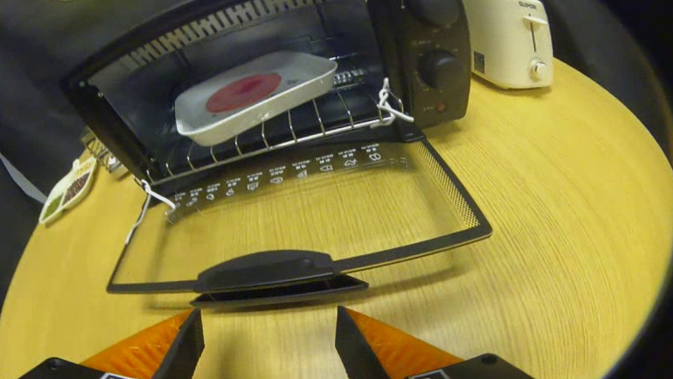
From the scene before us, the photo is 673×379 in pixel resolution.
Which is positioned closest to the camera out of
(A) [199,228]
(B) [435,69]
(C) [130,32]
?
(C) [130,32]

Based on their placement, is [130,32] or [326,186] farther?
[326,186]

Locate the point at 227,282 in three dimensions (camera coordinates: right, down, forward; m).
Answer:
(-0.060, 0.061, 0.143)

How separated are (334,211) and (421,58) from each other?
15.8 cm

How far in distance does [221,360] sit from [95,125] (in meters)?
0.240

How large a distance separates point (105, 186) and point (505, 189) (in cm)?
51.5

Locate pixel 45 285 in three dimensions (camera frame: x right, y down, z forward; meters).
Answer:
(-0.411, 0.158, 0.215)

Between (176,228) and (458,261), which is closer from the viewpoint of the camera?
(458,261)

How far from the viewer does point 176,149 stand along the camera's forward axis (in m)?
0.249

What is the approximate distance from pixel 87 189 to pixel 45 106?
0.498 m

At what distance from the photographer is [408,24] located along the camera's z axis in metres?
0.170

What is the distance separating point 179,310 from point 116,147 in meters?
0.175

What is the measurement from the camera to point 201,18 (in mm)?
144

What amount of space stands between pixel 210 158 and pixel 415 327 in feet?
0.723

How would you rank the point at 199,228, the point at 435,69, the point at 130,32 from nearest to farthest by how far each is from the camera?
the point at 130,32 → the point at 435,69 → the point at 199,228

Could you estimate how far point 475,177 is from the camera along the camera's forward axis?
21.9 cm

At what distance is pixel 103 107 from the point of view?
0.542 ft

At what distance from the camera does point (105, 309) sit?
18.4 centimetres

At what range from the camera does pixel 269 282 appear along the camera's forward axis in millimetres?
140

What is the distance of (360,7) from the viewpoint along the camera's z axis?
18.2 cm

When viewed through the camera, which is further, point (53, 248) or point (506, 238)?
point (53, 248)

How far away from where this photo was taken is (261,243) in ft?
0.687

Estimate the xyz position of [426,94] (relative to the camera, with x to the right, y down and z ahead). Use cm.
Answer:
(8.1, -9.3, 22.3)
